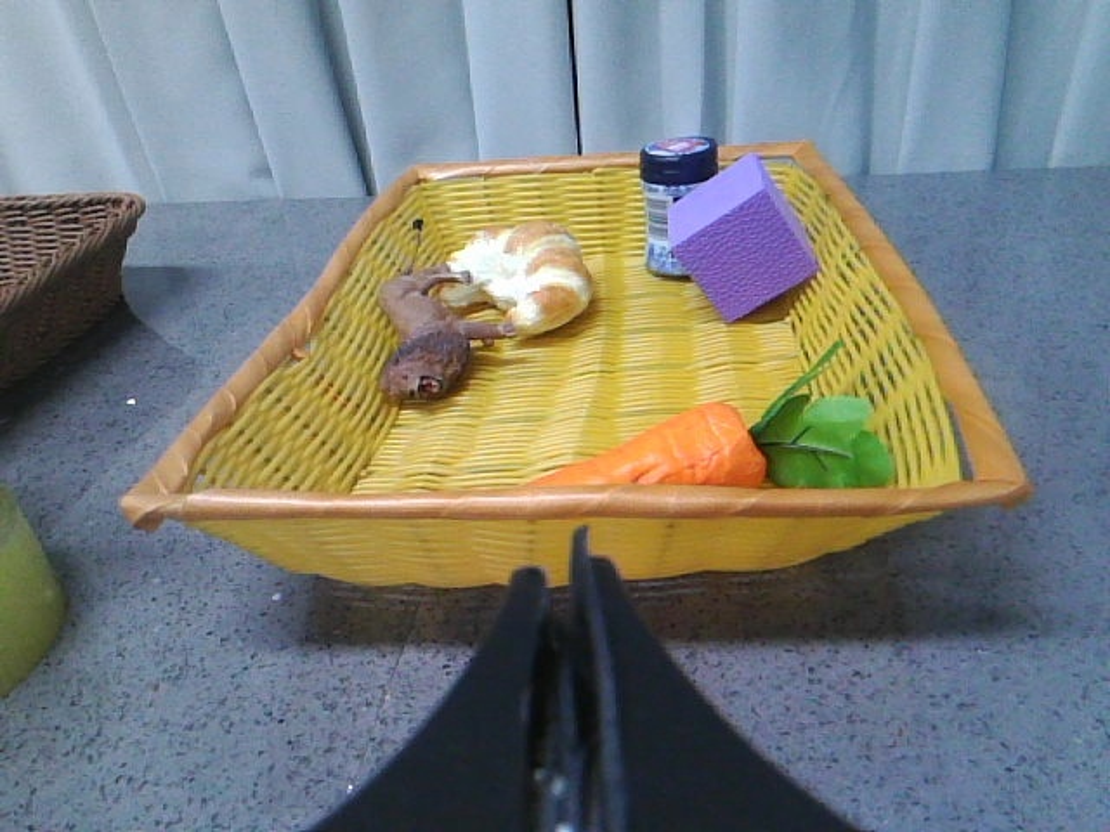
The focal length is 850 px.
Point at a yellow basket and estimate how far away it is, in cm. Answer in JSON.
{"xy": [425, 507], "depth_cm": 27.0}
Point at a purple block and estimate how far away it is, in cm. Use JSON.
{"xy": [737, 234], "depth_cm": 46.0}
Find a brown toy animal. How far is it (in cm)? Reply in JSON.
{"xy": [429, 363], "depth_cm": 43.9}
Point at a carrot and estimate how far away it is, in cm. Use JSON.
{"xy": [703, 446], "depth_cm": 32.5}
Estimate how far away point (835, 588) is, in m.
0.332
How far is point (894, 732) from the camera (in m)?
0.279
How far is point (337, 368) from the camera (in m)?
0.428
